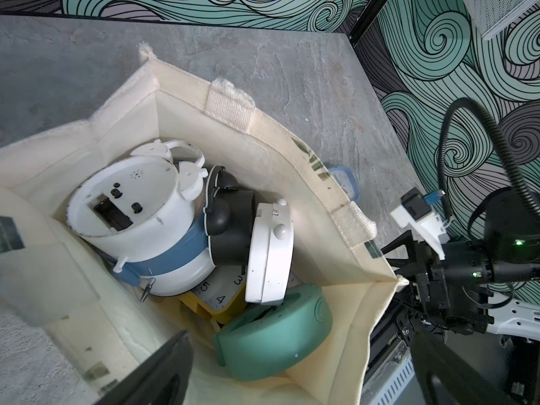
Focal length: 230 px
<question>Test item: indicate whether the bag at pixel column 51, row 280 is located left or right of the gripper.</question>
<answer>left</answer>
